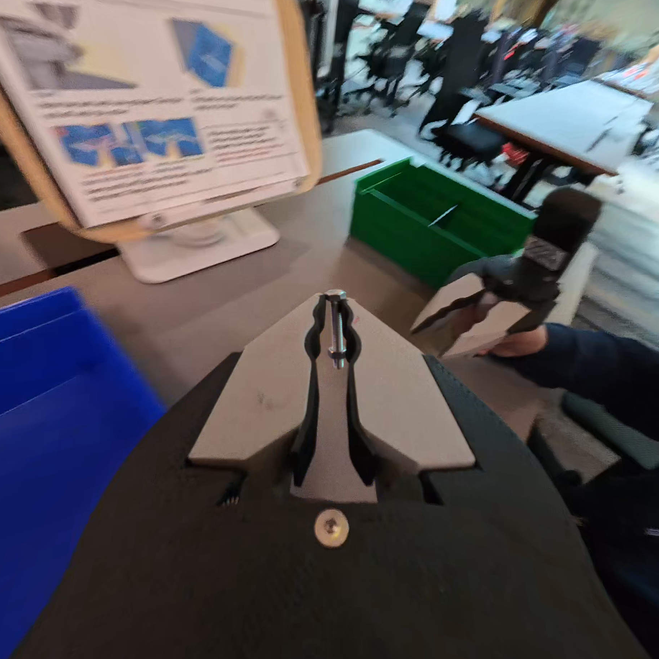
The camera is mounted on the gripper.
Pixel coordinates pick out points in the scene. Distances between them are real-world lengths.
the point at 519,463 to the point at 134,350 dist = 388 mm
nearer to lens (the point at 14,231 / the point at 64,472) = the point at 64,472
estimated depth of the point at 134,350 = 343 mm
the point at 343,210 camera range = 615 mm
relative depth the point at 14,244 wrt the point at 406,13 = -2379 mm
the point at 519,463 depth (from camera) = 63 mm
